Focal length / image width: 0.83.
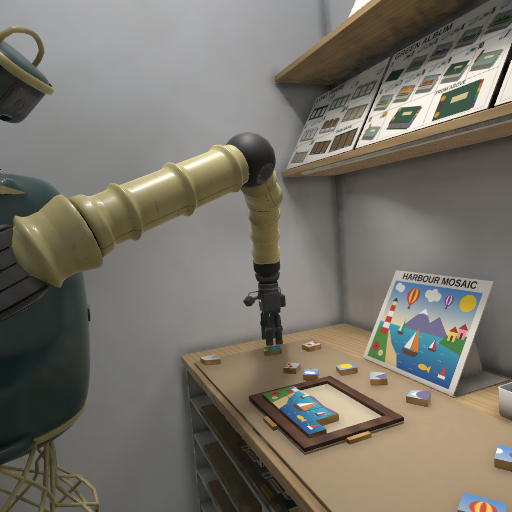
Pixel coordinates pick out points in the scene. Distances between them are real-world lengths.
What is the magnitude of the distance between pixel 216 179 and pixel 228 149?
0.071 metres

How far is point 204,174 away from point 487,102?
54.6cm

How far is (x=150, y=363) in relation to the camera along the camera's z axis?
1.434 m

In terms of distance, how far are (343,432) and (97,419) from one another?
901 millimetres

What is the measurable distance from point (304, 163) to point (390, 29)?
1.498ft

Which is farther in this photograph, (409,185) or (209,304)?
(209,304)

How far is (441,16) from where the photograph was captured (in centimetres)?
111.9

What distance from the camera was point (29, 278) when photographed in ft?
2.047

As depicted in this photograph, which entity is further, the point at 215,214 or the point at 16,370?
the point at 215,214

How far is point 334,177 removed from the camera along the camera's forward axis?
5.493 ft

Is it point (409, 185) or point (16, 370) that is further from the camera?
point (409, 185)

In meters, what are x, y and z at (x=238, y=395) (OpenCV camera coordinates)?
(-0.043, 0.341, 1.053)

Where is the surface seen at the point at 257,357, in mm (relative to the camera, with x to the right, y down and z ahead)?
(5, 314, 1331)

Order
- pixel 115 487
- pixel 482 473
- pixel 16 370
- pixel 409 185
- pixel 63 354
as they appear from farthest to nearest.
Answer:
pixel 115 487 > pixel 409 185 > pixel 63 354 > pixel 16 370 > pixel 482 473

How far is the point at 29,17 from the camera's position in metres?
1.252

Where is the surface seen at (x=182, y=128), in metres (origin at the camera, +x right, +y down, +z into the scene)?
(-0.246, -0.426, 1.438)

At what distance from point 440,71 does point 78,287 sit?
915 millimetres

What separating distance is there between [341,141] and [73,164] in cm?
81.3

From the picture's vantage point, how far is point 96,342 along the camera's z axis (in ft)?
4.479

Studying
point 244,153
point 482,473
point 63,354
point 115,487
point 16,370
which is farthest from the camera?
point 115,487

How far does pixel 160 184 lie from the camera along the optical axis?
0.754m

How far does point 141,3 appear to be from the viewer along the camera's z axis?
1.369 metres

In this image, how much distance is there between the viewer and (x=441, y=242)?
122.0 cm
